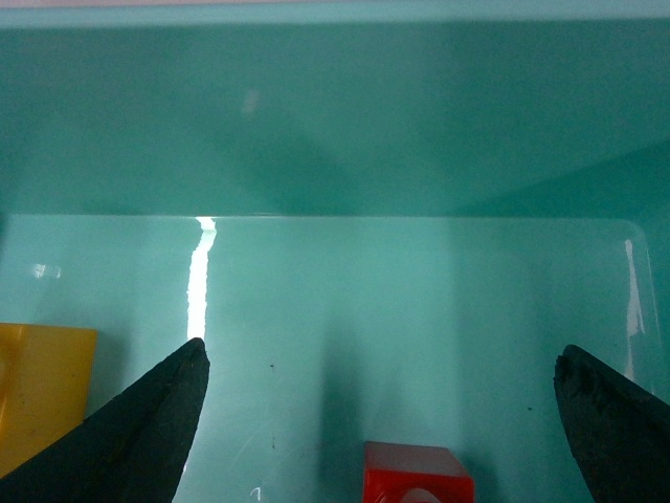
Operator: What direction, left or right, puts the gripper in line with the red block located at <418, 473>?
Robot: right
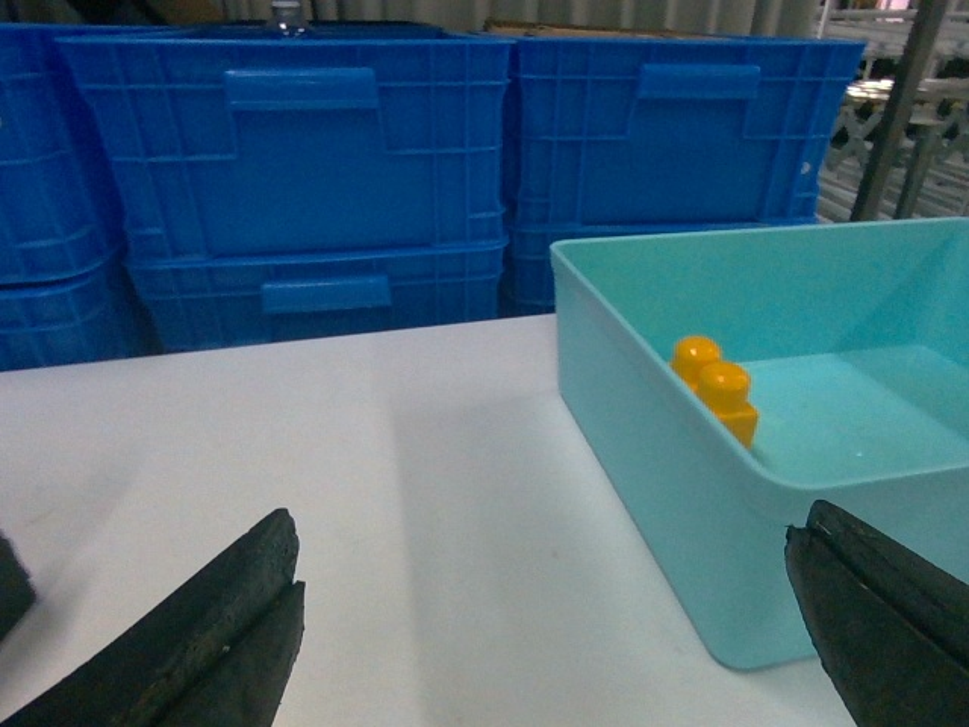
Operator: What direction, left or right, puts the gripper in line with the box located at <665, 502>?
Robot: right
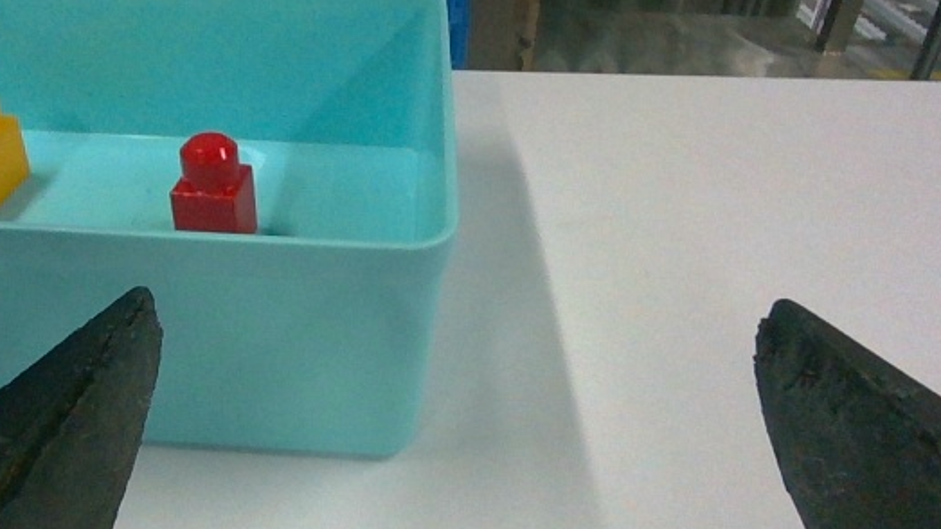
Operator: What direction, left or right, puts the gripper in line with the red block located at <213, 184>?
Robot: left
